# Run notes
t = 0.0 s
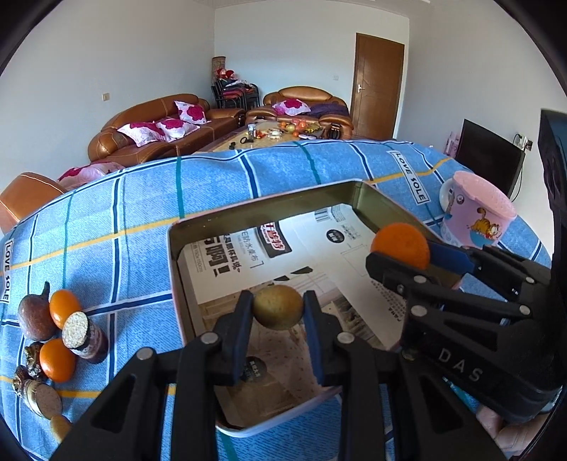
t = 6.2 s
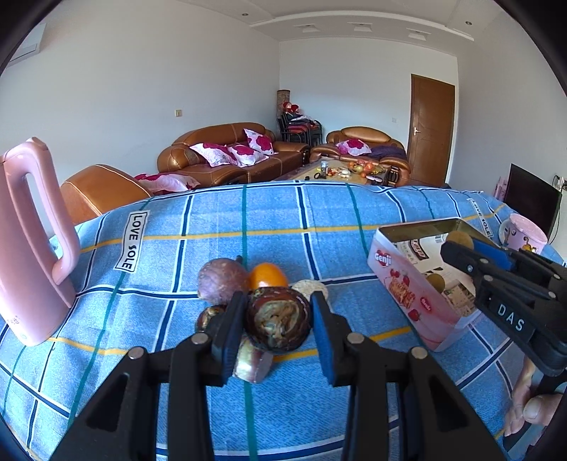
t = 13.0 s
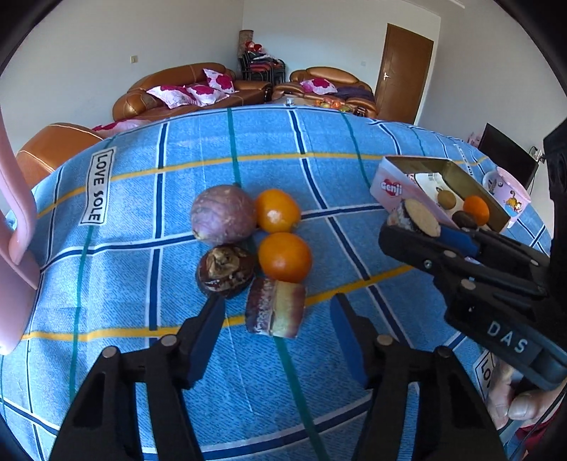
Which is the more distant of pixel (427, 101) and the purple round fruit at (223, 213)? pixel (427, 101)
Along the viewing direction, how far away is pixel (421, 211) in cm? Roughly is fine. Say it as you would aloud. eleven centimetres
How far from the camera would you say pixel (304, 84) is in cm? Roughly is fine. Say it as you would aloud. two hundred sixty-two centimetres
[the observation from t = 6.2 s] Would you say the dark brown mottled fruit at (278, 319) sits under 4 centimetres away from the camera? no
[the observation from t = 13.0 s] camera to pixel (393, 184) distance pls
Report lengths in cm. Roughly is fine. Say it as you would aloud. nineteen centimetres
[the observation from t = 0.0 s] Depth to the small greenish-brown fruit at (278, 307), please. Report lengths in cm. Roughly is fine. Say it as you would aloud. ten centimetres
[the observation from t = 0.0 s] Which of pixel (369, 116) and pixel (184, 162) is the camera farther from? pixel (369, 116)
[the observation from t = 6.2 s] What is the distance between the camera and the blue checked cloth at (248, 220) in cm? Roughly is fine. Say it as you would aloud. twenty-seven centimetres
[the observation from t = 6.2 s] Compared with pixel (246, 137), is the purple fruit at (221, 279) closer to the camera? yes
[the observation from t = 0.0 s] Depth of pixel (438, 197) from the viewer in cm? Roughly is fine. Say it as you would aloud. twenty-seven centimetres
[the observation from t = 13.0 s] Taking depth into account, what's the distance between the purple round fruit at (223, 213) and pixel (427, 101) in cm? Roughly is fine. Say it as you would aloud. four hundred fifty-two centimetres
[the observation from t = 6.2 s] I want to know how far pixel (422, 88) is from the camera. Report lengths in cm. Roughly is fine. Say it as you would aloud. two hundred forty-nine centimetres
